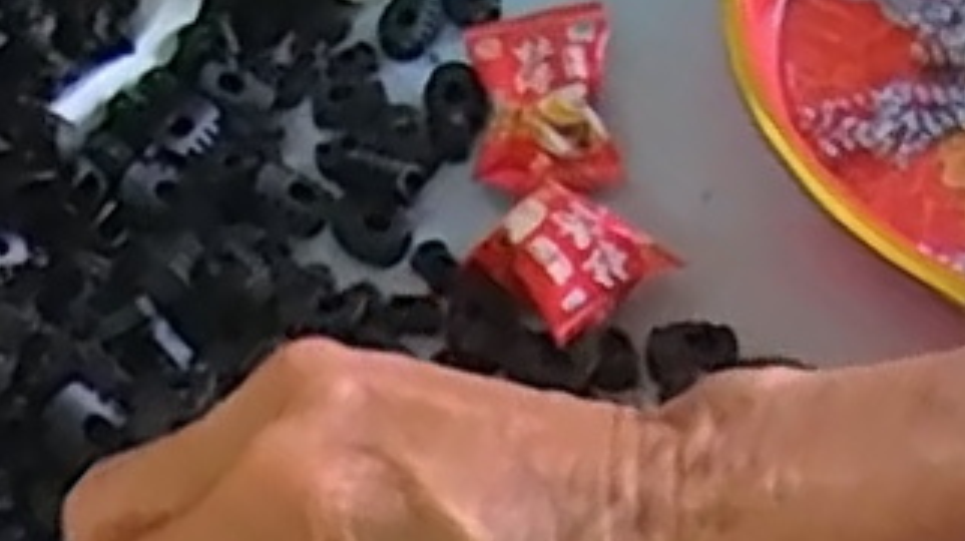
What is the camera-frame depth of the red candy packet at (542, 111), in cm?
46.0
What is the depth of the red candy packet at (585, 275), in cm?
42.0
